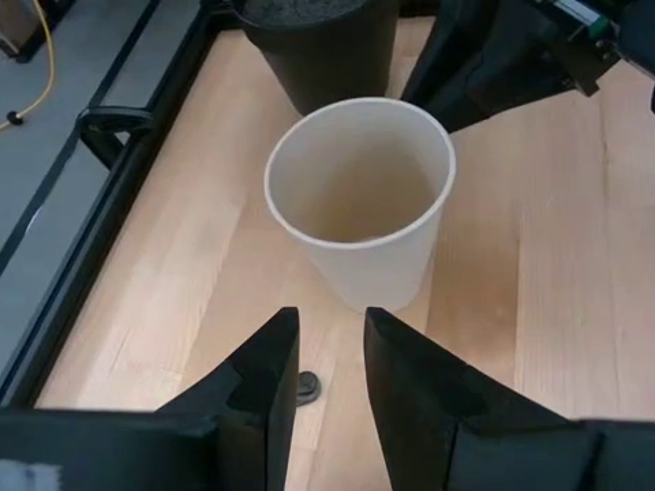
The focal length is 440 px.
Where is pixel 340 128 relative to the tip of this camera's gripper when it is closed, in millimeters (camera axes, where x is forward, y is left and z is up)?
(95, -5, 74)

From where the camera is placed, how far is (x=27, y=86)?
7.444 ft

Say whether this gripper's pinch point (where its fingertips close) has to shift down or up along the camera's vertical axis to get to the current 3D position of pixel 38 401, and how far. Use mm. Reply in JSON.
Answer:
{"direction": "down", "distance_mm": 86}

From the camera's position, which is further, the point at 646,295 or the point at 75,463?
the point at 646,295

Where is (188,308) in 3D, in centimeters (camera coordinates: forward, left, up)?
(30.2, 9.7, -4.4)

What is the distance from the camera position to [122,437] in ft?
0.110

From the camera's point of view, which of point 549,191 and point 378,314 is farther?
point 549,191

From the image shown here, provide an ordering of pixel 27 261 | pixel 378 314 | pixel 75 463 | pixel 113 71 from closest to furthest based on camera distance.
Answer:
pixel 75 463 < pixel 378 314 < pixel 27 261 < pixel 113 71

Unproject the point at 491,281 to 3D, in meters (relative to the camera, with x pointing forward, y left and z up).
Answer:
(0.274, -0.098, -0.022)

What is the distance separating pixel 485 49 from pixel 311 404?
8.00 inches

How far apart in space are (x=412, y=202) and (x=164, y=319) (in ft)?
0.620

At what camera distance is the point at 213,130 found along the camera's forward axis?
1.305ft

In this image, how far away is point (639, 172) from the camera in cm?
29.4

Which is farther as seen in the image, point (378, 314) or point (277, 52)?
point (277, 52)

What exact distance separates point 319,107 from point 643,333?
254 mm

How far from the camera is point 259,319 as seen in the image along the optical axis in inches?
11.35

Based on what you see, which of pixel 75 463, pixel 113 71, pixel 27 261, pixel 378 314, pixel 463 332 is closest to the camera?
pixel 75 463

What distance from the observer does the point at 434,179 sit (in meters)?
0.199

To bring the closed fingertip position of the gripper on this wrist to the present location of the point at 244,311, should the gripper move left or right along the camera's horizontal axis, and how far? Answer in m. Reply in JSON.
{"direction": "left", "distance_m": 0.056}

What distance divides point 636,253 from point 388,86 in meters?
0.221

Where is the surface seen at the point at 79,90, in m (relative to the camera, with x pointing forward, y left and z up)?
(2.136, 1.258, 0.788)

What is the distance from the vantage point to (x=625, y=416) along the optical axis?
0.225 meters

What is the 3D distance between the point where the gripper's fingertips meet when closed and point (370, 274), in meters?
0.087

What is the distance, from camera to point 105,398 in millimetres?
274

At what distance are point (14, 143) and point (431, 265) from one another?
2.406 m

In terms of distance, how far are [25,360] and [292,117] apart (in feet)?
0.910

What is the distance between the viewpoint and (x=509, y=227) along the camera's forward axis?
29.1cm
